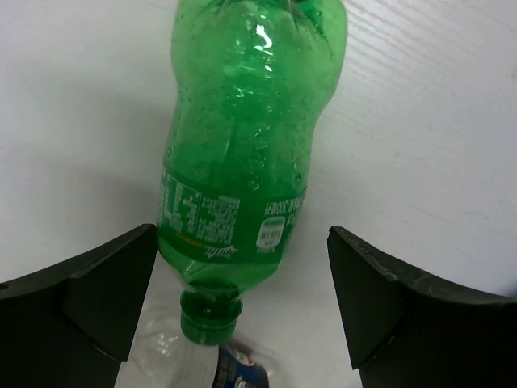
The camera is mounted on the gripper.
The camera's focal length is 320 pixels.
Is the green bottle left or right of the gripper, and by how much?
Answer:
0.1 centimetres to the left
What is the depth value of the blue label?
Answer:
Around 18.6 centimetres
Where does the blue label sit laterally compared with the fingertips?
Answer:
0.3 centimetres to the left
